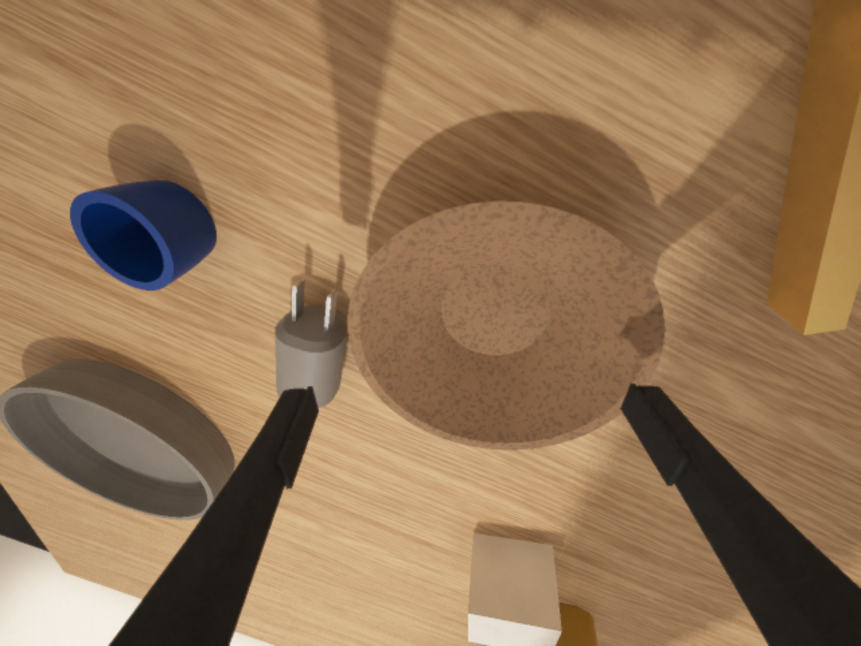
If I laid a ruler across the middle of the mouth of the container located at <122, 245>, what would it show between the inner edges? approximately 27 mm
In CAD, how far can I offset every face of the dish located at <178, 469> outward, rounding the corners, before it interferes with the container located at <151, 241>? approximately 94 mm
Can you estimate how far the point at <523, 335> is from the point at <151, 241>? approximately 148 mm
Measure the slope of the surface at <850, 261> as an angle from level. approximately 0 degrees
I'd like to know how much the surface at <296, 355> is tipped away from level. approximately 1 degree
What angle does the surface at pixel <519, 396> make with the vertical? approximately 45 degrees
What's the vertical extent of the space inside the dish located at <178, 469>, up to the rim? approximately 21 mm
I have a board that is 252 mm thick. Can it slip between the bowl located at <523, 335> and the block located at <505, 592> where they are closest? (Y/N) N
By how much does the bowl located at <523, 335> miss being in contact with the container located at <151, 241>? approximately 61 mm
